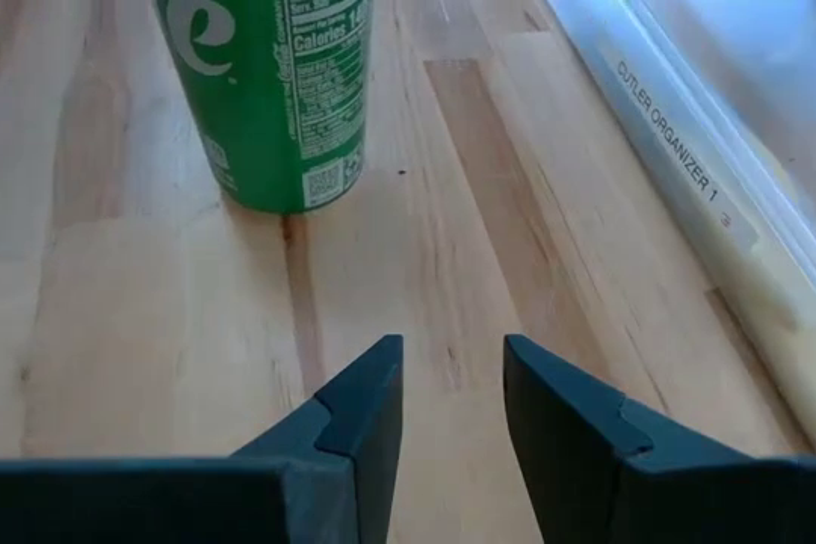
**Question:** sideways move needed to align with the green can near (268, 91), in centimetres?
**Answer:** 5.3cm to the left.

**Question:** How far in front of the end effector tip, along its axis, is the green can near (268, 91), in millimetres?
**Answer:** 58mm.

